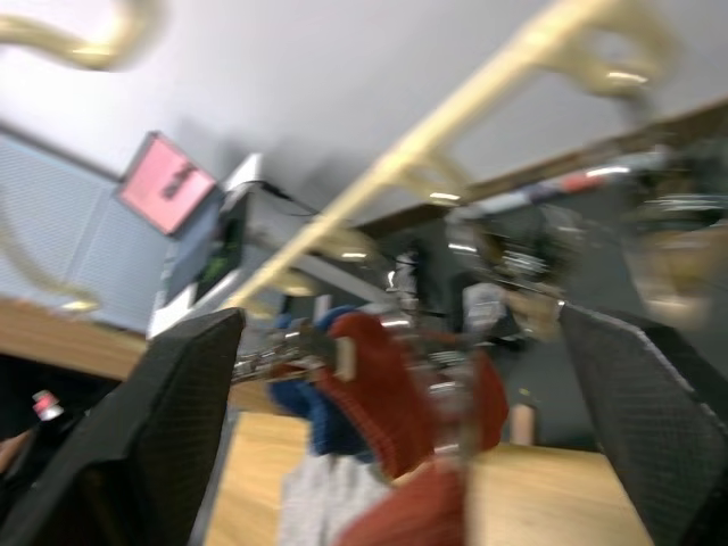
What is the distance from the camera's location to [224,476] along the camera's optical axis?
60.7 centimetres

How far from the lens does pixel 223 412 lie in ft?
0.298

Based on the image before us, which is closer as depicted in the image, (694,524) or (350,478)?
(694,524)

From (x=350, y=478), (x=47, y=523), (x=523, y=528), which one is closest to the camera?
(x=47, y=523)

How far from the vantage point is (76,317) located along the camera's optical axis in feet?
1.570

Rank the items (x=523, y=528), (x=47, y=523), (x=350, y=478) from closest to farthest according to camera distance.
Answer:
(x=47, y=523), (x=523, y=528), (x=350, y=478)

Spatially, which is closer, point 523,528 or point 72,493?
point 72,493

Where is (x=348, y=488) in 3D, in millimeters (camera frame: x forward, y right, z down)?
(432, -15, 213)

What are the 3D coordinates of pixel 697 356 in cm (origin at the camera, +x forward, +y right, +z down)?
(7.2, 5.5, 1.4)

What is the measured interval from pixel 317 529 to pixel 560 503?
0.253 metres

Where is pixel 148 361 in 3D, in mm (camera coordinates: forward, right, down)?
(74, -36, 15)

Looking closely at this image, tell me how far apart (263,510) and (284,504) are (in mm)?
44

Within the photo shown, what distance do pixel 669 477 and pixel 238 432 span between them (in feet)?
2.093

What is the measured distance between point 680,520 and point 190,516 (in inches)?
3.07

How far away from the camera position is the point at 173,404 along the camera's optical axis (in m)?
0.069

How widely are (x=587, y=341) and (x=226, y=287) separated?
3.336 feet

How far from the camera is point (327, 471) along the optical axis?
463 mm

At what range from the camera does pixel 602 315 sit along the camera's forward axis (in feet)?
0.297

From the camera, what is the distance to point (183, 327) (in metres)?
0.087

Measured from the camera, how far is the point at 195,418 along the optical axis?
0.076 m

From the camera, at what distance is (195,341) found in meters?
0.080

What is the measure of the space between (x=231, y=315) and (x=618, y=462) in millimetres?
83
